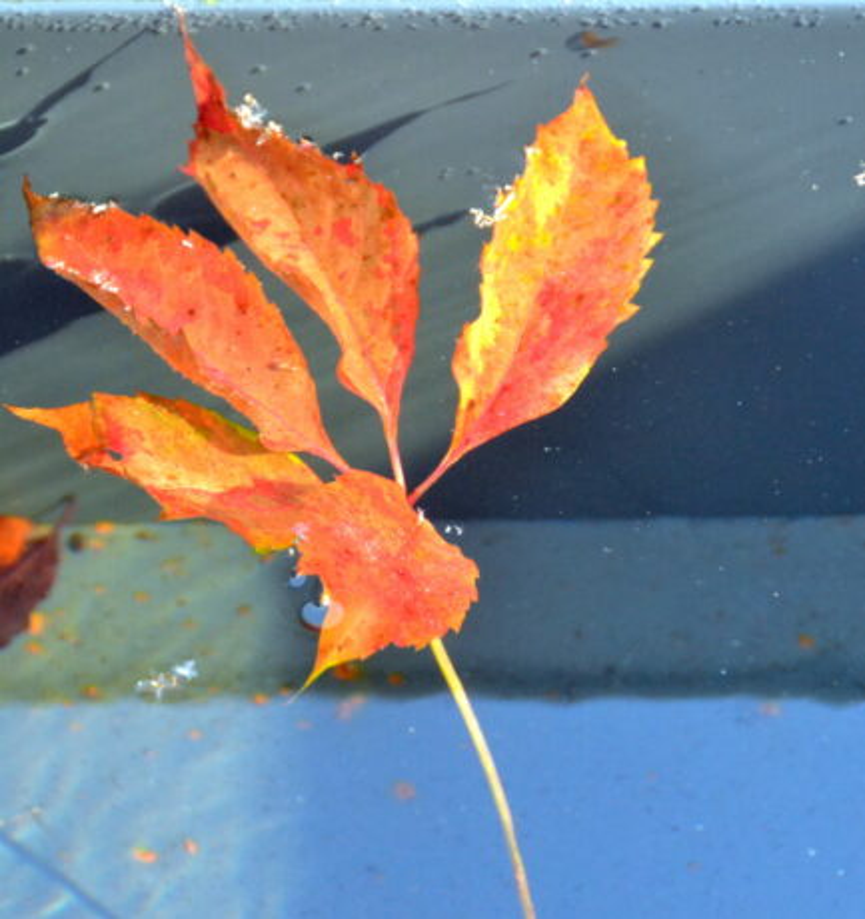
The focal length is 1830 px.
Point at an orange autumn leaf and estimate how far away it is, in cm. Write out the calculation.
Pixel: (316, 234)
Opposite edges: (184, 30), (408, 366)
Size in the image = √((408 - 184)² + (366 - 30)²) = 404 px
Real size ≈ 7.5 cm
Distance from the camera = focal length · real size / size in the image = 1830 · 7.5 / 404 = 34.0 cm
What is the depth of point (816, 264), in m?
0.413
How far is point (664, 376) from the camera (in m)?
0.406
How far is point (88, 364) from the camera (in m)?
0.408
